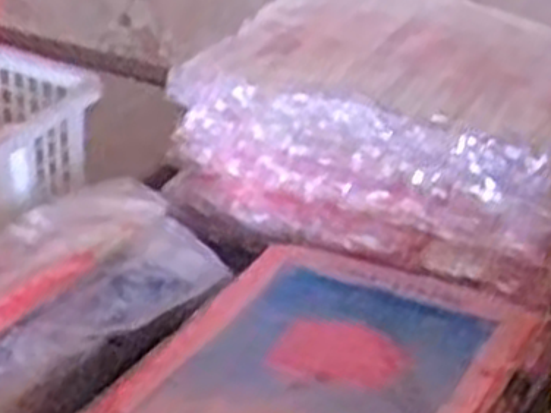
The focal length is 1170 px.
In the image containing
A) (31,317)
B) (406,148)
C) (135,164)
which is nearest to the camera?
(31,317)

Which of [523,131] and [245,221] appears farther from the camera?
[245,221]

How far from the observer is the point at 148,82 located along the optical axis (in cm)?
116.3

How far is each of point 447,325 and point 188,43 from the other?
1108 mm

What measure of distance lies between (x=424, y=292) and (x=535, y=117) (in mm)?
143

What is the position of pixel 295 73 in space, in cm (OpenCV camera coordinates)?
(1.5, -9.7, 86.8)

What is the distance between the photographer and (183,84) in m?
0.937

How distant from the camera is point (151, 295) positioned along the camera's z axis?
0.816 meters

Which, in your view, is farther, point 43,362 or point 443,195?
point 443,195

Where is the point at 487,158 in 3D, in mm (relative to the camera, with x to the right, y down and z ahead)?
(142, -32, 784)

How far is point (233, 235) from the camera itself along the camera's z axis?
3.049ft

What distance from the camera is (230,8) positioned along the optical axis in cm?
171.0

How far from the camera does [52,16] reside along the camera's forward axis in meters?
1.784

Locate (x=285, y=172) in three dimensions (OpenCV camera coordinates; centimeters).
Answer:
(0.7, -2.6, 90.1)

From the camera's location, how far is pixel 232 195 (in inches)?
36.50

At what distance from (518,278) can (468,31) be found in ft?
0.660

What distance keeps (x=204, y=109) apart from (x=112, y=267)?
16.4 centimetres

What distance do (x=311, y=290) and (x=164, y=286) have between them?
0.340 feet

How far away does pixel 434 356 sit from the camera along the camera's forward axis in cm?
76.1

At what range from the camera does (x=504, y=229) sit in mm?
811

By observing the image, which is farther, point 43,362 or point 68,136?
point 68,136

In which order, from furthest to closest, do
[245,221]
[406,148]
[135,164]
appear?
[135,164], [245,221], [406,148]
